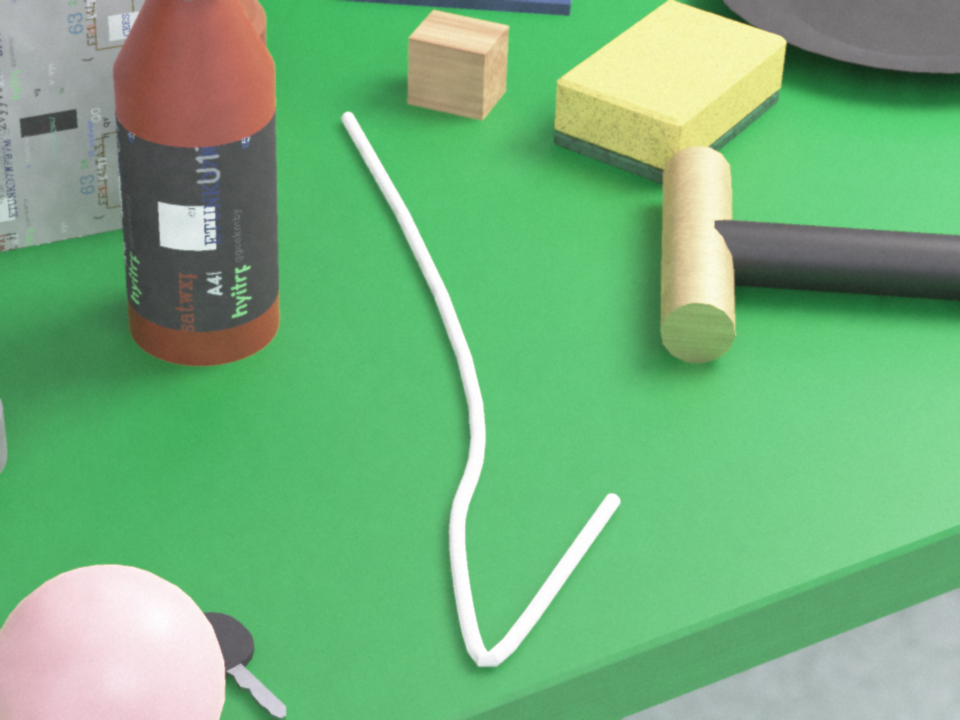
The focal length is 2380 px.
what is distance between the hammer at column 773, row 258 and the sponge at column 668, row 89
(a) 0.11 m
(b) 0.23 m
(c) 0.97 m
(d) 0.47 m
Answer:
(a) 0.11 m
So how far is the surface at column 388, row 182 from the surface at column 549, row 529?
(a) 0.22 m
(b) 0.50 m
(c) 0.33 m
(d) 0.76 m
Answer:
(a) 0.22 m
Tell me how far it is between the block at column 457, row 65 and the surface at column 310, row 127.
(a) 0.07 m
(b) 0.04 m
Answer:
(a) 0.07 m
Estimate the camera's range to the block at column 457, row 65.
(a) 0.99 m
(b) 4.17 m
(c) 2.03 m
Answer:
(a) 0.99 m
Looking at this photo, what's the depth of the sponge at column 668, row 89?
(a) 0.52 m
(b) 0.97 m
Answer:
(b) 0.97 m
